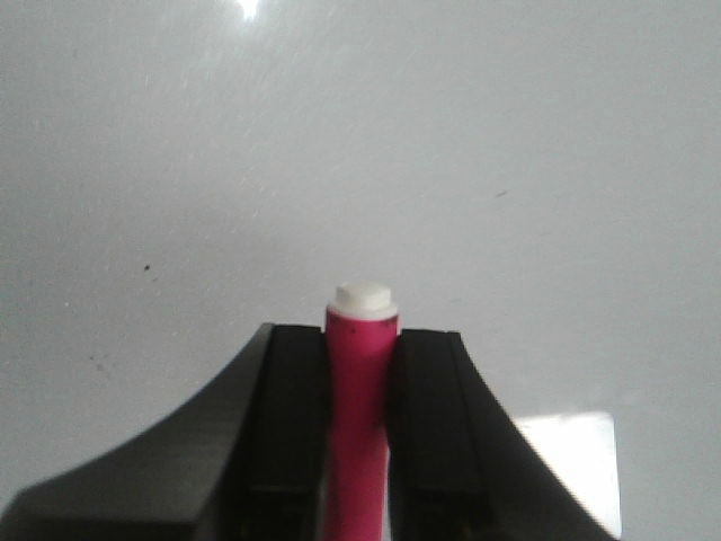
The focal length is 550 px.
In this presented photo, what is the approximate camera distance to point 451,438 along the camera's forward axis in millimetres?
82

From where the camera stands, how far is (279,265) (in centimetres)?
19.8

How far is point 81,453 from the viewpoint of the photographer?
0.190 meters

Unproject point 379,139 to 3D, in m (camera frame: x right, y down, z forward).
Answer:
(0.006, -0.039, 0.203)

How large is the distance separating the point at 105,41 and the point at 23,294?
92 mm

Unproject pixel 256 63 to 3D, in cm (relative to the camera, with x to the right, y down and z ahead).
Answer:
(-3.8, -6.5, 20.0)

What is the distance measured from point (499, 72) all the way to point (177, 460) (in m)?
0.180

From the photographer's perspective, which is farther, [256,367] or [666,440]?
[666,440]

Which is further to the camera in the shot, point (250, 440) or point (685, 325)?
point (685, 325)

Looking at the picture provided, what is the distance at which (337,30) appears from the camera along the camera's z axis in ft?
0.662

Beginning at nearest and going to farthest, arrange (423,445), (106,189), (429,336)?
1. (423,445)
2. (429,336)
3. (106,189)

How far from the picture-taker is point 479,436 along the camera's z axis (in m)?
0.084

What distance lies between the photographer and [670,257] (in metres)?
0.211

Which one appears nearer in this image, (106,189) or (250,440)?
(250,440)

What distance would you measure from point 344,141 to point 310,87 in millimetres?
23

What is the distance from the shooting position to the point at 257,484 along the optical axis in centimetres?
7.4

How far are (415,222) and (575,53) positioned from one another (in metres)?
0.088

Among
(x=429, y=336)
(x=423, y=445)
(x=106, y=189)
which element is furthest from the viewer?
(x=106, y=189)

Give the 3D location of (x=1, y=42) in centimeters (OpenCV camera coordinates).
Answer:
(-12.5, -7.0, 19.3)

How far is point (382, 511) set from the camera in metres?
0.121

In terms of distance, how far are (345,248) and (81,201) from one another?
93 millimetres

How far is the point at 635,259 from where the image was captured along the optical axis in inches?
8.25

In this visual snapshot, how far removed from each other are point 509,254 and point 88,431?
6.34 inches
